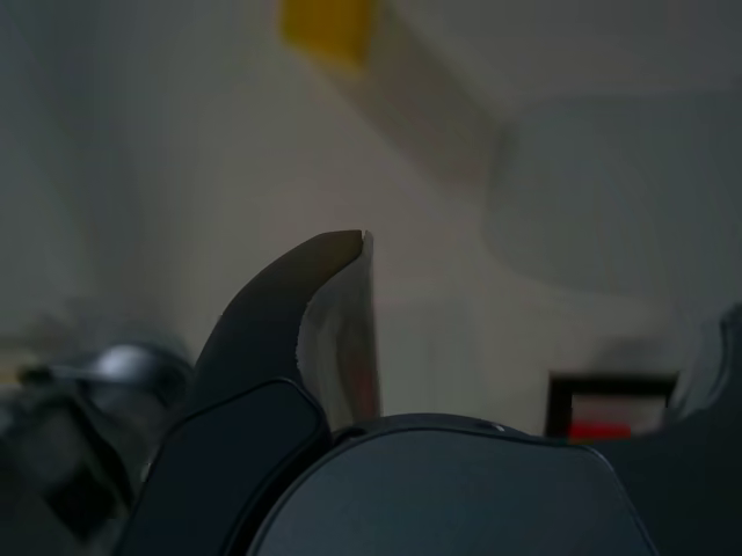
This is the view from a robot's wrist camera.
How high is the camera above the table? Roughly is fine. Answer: 290 mm
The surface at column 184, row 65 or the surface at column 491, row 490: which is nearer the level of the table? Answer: the surface at column 184, row 65
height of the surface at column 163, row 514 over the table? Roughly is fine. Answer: 248 mm
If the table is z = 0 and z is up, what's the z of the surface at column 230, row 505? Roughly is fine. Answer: 247 mm
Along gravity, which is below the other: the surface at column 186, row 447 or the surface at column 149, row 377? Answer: the surface at column 149, row 377
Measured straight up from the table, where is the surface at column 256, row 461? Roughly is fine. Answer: 241 mm
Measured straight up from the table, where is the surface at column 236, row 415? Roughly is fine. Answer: 234 mm
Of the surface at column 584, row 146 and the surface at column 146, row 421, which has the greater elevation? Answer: the surface at column 146, row 421
